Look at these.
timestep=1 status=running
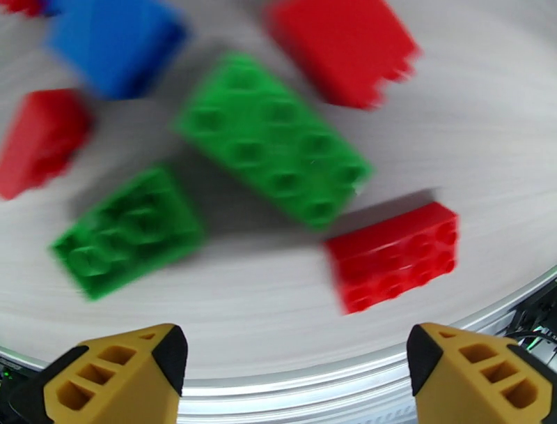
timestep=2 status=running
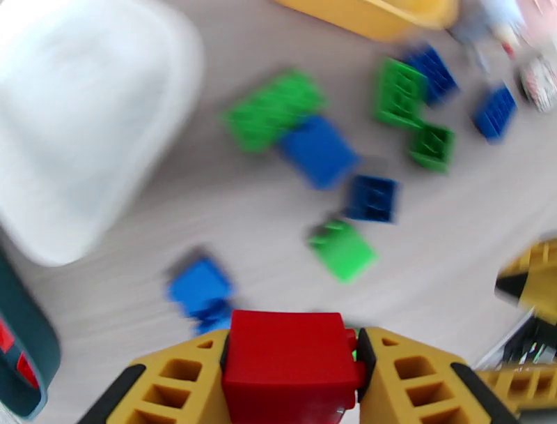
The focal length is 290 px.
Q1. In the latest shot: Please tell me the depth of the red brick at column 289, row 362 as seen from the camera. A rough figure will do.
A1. 0.07 meters.

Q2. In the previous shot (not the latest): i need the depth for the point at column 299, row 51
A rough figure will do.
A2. 0.08 meters.

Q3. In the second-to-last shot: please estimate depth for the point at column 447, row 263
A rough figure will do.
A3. 0.12 meters.

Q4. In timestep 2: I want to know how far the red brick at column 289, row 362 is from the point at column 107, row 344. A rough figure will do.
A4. 0.20 meters.

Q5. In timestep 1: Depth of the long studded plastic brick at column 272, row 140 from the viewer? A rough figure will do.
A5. 0.09 meters.

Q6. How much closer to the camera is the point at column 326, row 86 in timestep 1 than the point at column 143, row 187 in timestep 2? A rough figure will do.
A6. 0.10 meters.

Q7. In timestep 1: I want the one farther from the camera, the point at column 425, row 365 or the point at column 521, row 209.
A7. The point at column 521, row 209.

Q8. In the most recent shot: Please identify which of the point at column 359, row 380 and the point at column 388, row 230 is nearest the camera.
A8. The point at column 359, row 380.

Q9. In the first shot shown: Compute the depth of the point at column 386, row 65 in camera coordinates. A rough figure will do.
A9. 0.08 meters.

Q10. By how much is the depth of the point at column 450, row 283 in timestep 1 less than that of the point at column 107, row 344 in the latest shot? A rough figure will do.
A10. 0.03 meters.

